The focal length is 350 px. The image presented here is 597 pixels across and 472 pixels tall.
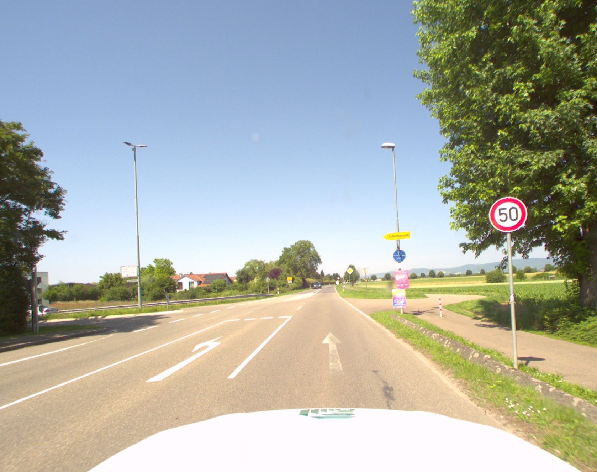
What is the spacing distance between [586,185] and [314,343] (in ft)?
26.1

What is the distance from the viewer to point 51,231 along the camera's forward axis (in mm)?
20068

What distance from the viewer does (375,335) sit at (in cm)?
898

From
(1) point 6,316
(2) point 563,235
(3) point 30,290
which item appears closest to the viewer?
(2) point 563,235

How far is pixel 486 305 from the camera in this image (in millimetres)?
18352

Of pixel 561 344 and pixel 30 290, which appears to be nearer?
pixel 561 344

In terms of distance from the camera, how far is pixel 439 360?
5.70m

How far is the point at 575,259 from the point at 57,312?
33.1 metres

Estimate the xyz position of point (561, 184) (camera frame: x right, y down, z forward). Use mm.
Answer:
(7038, -1341, 8930)

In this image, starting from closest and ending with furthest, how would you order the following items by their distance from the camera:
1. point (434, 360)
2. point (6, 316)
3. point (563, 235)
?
point (434, 360)
point (563, 235)
point (6, 316)

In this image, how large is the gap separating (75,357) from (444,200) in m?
12.8

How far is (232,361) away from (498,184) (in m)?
8.57

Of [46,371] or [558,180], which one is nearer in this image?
[46,371]

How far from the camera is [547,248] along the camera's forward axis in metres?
13.6

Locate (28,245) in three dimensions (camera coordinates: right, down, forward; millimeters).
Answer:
(-12615, 535, 17344)

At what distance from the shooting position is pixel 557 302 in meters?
10.8

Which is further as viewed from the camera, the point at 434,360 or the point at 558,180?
the point at 558,180

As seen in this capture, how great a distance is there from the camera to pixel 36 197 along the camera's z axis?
56.6 feet

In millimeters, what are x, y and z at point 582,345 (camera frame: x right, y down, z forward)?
(7345, 2773, 8101)

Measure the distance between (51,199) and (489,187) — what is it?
21.4 meters

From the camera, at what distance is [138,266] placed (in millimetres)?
27404

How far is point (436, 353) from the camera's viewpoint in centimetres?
636

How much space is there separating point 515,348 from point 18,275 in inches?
820
